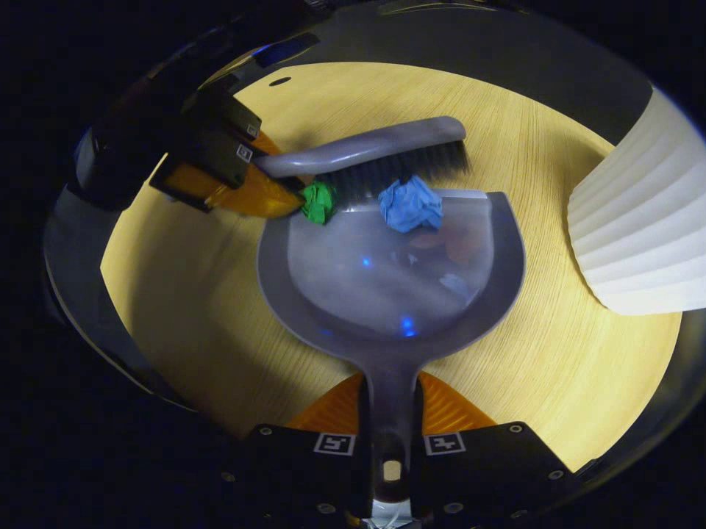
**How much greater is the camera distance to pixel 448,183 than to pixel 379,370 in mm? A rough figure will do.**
82 millimetres

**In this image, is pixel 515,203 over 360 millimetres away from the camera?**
no

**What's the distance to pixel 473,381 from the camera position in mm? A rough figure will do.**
148 millimetres

